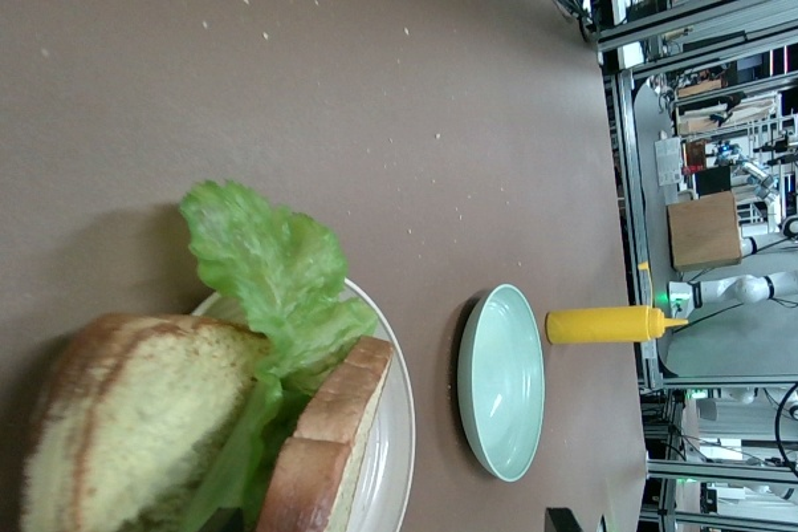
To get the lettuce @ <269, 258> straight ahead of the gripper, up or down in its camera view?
up
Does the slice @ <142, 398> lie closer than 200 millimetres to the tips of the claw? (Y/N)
Y.
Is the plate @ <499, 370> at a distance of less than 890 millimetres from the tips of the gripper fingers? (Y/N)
Y.
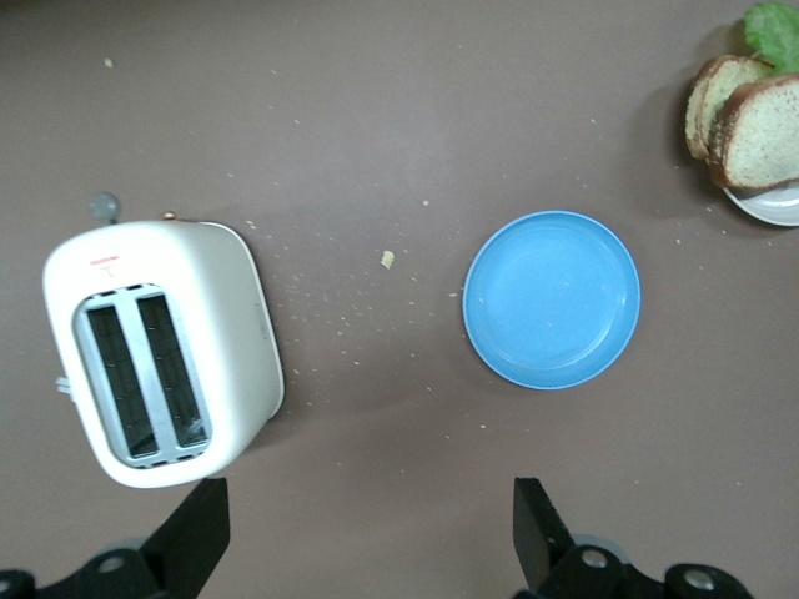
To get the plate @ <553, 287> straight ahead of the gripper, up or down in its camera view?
up
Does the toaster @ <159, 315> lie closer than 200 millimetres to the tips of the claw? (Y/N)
N.
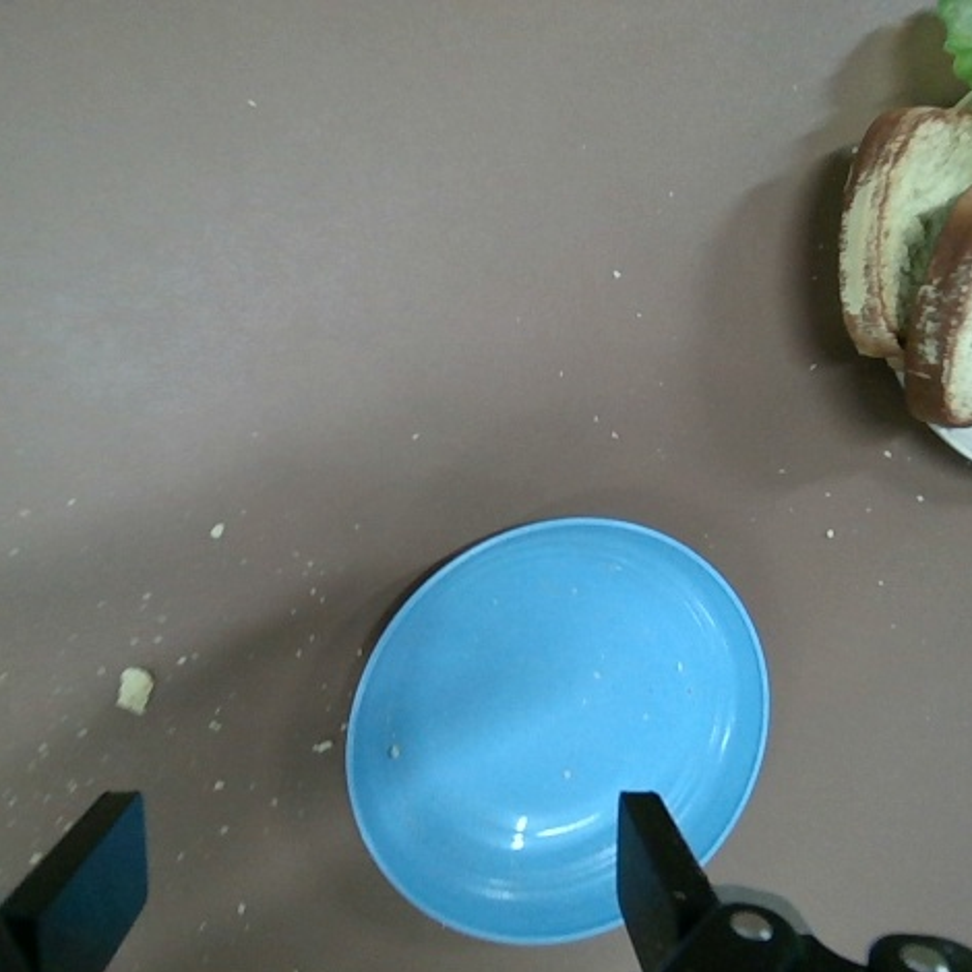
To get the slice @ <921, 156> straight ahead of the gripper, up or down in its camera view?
up
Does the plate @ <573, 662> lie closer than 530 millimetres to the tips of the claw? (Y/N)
Y.
